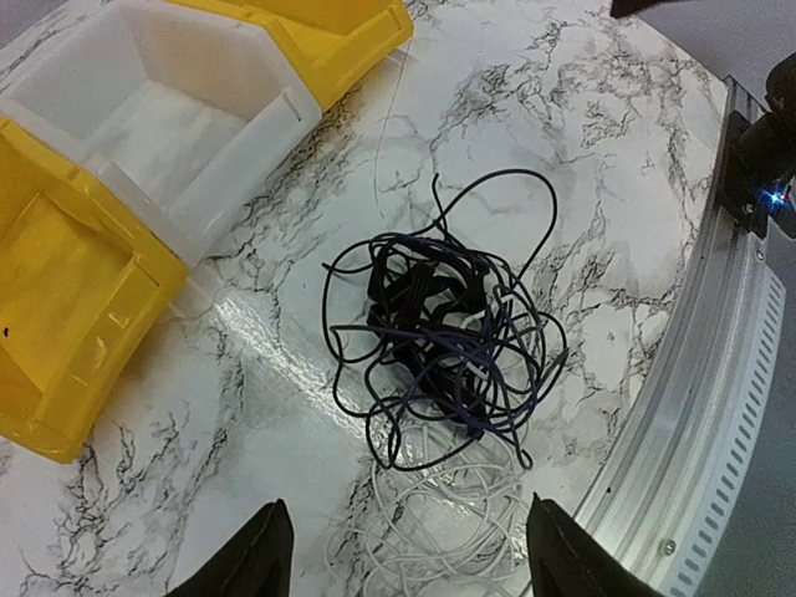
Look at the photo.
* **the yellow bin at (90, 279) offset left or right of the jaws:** Left: 8 inches.
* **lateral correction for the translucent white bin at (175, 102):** Left.
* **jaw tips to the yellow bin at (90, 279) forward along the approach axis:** 5 inches.
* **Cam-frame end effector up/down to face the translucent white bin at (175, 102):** Up.
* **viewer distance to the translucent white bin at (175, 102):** 10 inches.
